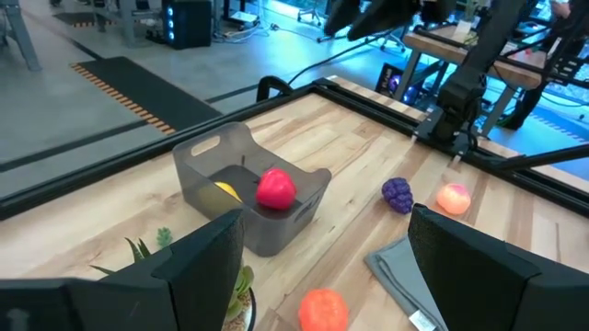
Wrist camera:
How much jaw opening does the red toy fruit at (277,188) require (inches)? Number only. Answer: 2.2
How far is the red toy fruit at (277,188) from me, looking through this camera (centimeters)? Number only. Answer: 42.9
